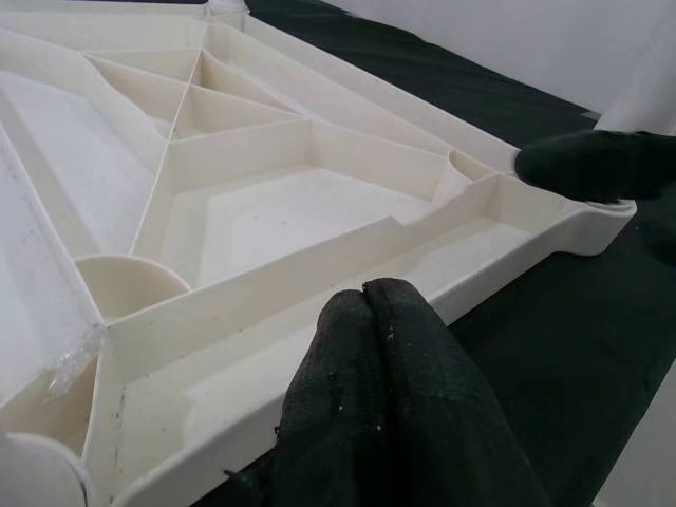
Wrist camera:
[request] How far into the scene is point column 213, row 436, counting from the camera (centimeters)? Just the number.
[reply] 10.8
[request] What's the distance to point column 416, row 400 from the camera position (centimeters)? Just the number.
[reply] 6.0
[request] Given point column 235, row 378 and point column 481, row 244, return the one farther from the camera.
[reply] point column 481, row 244
[request] Where along the depth axis is point column 218, row 385, counting from the camera (centimeters)? Just the number.
[reply] 14.0
[request] How much more depth does point column 12, row 351 have than point column 459, row 353 (centimeters)? Just the number.
[reply] 6.3
